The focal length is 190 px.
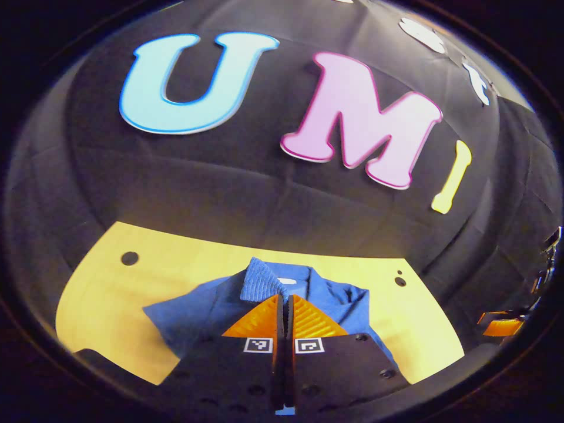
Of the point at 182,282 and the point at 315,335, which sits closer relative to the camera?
the point at 315,335

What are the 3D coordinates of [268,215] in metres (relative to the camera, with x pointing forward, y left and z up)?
(0.480, 0.035, -0.013)

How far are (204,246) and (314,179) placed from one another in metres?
0.365

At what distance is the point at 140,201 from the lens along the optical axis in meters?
0.405

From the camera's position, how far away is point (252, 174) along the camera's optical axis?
1.315 ft

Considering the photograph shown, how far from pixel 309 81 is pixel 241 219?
0.400m

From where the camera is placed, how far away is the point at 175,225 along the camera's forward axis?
0.472m

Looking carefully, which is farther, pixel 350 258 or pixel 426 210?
pixel 350 258

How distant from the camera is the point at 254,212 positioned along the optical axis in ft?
1.536

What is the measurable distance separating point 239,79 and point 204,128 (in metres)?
0.131

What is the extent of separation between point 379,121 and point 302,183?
0.802 feet

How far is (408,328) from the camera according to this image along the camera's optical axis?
1.193ft

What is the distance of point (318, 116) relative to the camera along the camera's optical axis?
321 mm

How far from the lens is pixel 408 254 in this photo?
0.660 m

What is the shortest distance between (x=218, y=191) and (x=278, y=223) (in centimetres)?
18.5

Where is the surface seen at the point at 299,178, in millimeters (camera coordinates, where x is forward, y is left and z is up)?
(415, -40, 85)

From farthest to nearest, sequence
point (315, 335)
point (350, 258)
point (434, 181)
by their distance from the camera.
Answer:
point (350, 258)
point (434, 181)
point (315, 335)

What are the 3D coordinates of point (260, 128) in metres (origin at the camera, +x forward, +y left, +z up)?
(0.336, 0.042, 0.186)

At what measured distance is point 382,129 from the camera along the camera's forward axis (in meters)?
0.337

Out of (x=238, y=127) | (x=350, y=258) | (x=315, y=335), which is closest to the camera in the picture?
(x=315, y=335)

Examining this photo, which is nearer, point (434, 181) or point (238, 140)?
point (238, 140)

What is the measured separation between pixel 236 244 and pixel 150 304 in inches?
12.46

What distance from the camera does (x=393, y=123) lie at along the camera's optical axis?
0.326m
